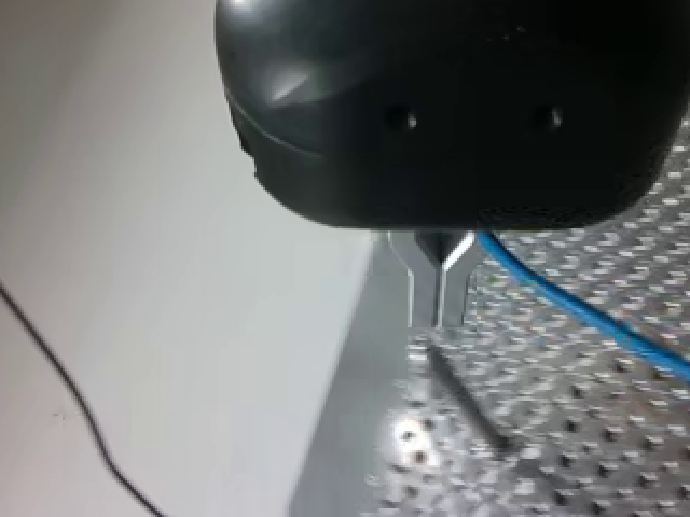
(1) Which sits closer to the camera, the point at (x=158, y=72) or the point at (x=326, y=369), in this frame?
Solution: point at (x=326, y=369)
(2) How far is the point at (x=126, y=203) from where the picture was taken? Give it in cm. Digits only.
Solution: 56.7
(3) Between the point at (x=158, y=72) and the point at (x=326, y=369), how far is it? Give it in cm. Digits only.
Solution: 35.6
(4) Estimate the real-world distance between the point at (x=126, y=203) and the point at (x=525, y=319). Give it in cm. Digits only.
Solution: 35.0
(5) Farther one, the point at (x=242, y=464) or the point at (x=147, y=322)?
Solution: point at (x=147, y=322)
(6) How far back from the lens is the point at (x=525, y=319)? Give it in cm. Digits only.
Solution: 39.6
(7) Let me know the depth of the point at (x=87, y=29). Give it in cm. Digits only.
Solution: 70.4
